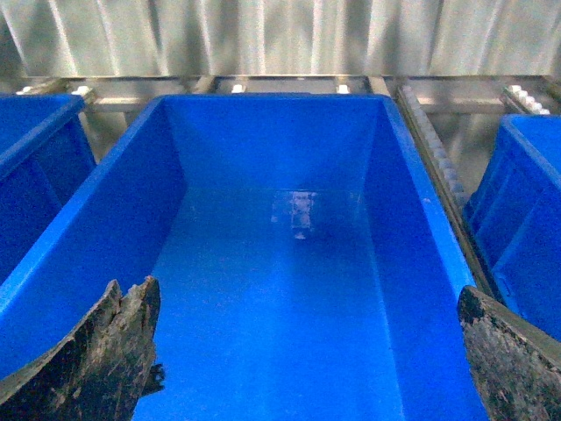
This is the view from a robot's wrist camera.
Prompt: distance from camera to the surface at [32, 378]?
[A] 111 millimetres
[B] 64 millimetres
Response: [B]

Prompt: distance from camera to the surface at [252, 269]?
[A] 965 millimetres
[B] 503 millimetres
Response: [B]

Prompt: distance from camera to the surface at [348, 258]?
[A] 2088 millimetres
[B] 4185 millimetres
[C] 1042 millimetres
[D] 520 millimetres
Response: [D]

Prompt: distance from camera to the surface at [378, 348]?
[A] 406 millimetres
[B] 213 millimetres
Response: [A]

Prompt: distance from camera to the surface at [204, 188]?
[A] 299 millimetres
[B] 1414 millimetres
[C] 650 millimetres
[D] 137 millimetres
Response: [C]

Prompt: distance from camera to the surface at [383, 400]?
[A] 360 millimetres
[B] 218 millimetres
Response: [A]

